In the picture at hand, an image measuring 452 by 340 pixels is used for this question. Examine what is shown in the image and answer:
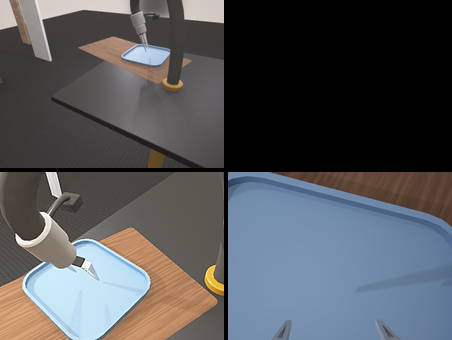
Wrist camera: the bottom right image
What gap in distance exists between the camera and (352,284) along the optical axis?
0.722ft

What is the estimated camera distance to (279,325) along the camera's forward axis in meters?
0.20

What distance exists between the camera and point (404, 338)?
0.730 ft

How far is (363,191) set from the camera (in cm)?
23.9

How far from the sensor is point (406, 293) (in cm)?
22.9

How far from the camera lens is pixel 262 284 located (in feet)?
0.67

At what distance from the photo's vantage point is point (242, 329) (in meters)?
0.20

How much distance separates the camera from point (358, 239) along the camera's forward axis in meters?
0.23
